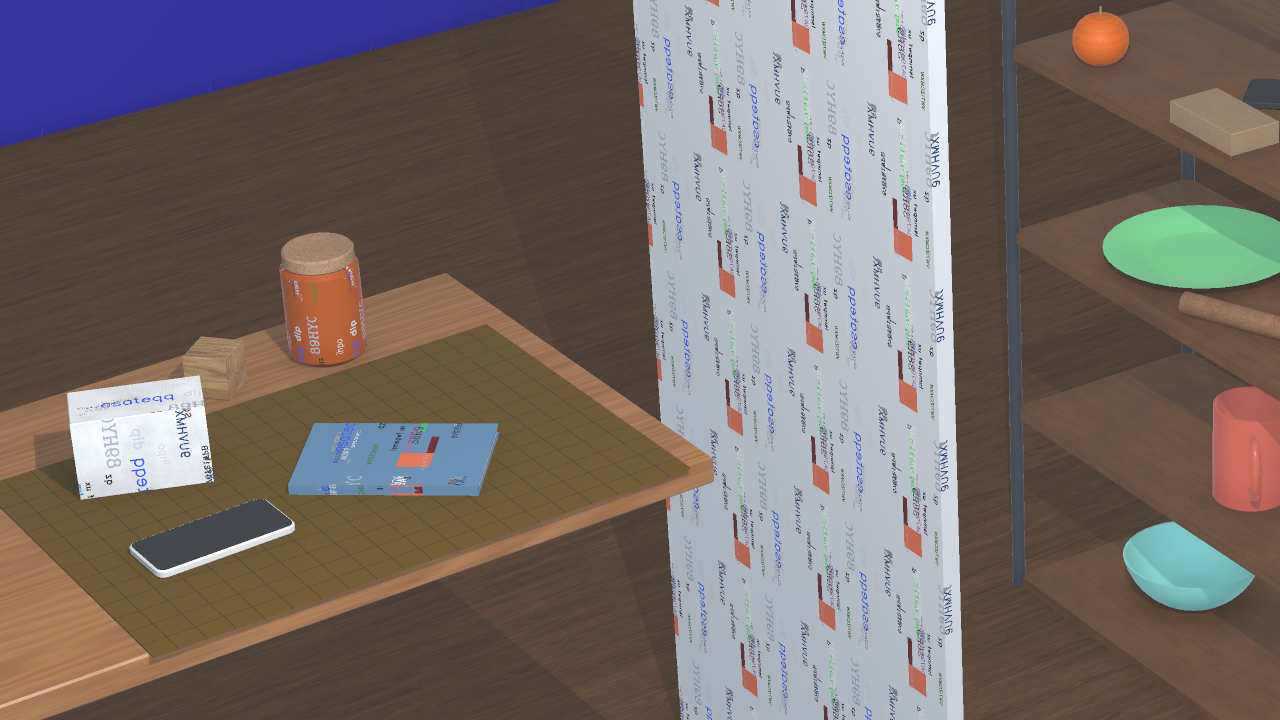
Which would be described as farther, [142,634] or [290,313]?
[290,313]

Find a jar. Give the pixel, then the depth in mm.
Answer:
(322, 300), 3687 mm

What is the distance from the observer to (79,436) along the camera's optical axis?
3477 millimetres

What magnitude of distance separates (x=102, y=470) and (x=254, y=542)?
0.189 metres

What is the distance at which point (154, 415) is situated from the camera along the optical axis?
137.03 inches

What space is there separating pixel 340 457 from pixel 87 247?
2.231m

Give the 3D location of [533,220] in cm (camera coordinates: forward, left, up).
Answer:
(566.1, 16.1, 21.1)

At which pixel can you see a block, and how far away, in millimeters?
(217,366), 3659 millimeters

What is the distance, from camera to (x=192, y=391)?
11.531 feet

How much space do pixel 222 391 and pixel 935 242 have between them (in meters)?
0.714

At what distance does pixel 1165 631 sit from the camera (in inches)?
175.79

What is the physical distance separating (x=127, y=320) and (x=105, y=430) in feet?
6.488

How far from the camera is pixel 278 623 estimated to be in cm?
331.3

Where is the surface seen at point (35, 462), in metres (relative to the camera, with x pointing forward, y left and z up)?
(3.583, 0.578, -0.098)

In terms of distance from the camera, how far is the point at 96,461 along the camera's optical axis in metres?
3.491

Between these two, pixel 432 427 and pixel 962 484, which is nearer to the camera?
pixel 432 427

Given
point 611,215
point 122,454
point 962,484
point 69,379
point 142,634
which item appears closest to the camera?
point 142,634

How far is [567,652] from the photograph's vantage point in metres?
4.533

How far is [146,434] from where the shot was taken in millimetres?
3488
